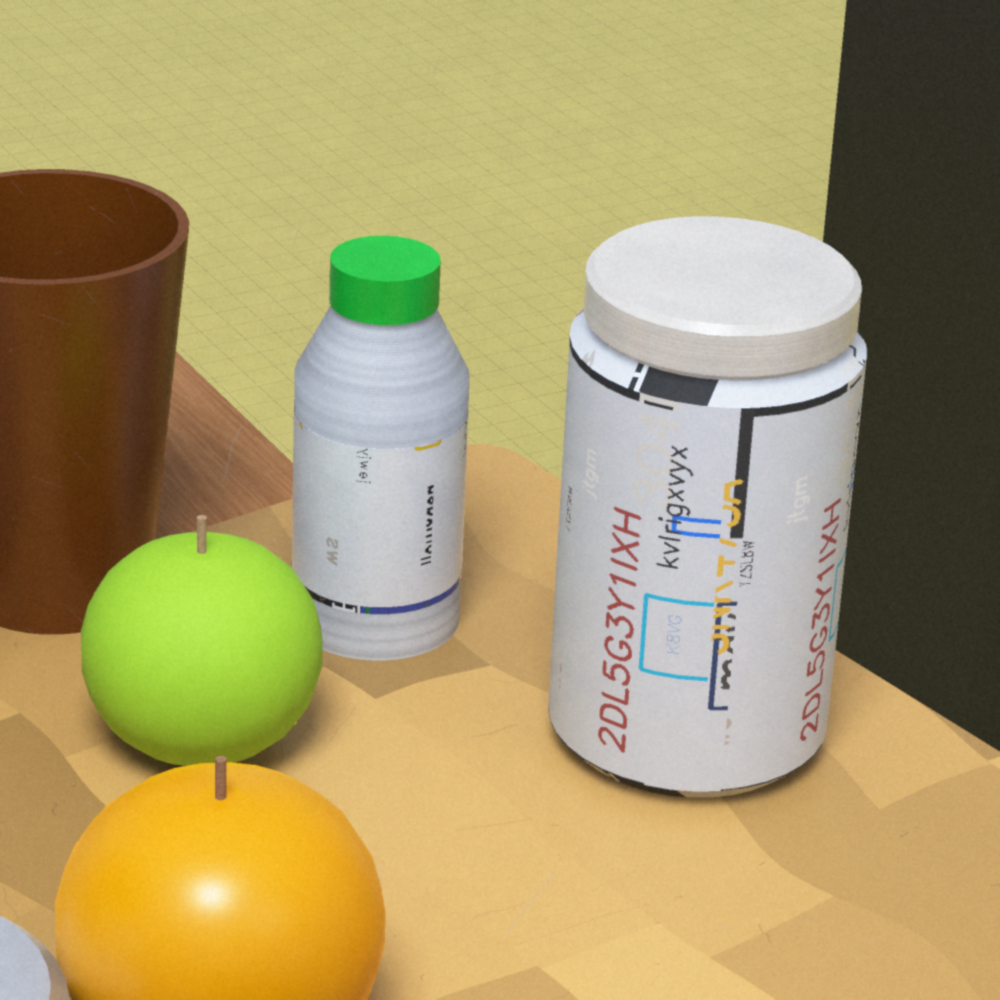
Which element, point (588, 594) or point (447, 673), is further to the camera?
point (447, 673)

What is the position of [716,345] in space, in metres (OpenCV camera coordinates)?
(0.053, -0.038, 0.790)

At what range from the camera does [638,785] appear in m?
0.85

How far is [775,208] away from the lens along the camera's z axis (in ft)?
9.50

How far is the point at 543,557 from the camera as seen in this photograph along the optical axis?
966mm

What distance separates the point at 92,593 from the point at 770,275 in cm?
22.2

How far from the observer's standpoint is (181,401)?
1.05 m

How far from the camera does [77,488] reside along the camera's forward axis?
2.917 feet

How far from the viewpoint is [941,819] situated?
2.797ft

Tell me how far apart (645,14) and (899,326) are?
4.465 ft

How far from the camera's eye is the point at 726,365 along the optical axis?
31.20 inches

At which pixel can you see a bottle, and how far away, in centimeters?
[381,455], 87.9 centimeters

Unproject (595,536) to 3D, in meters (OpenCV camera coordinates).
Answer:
(0.024, 0.009, 0.828)

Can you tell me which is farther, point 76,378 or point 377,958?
point 76,378

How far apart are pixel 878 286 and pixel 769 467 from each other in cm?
124.5

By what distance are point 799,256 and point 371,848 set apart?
0.19 m

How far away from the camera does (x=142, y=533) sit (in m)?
0.92

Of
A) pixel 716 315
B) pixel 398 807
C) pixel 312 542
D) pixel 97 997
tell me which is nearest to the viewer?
pixel 97 997
